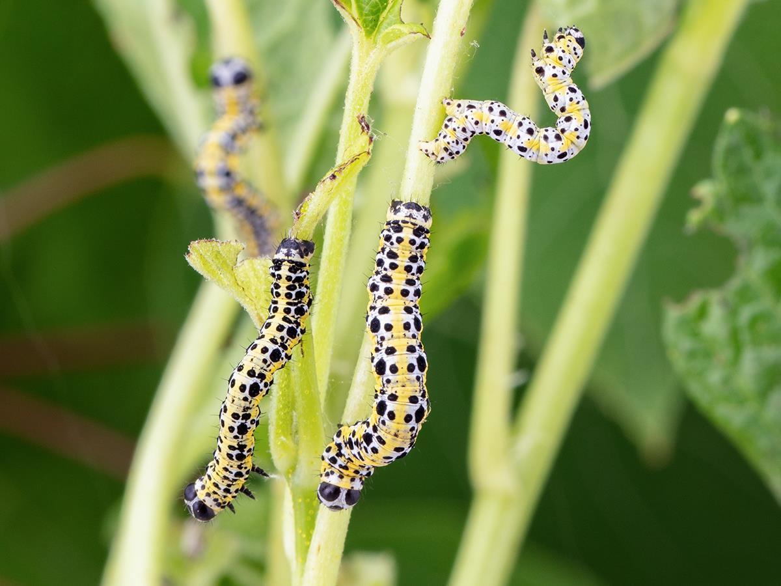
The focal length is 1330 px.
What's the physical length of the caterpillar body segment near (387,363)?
1.0in

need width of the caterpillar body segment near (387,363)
0.2in

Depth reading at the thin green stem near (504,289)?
5.7in

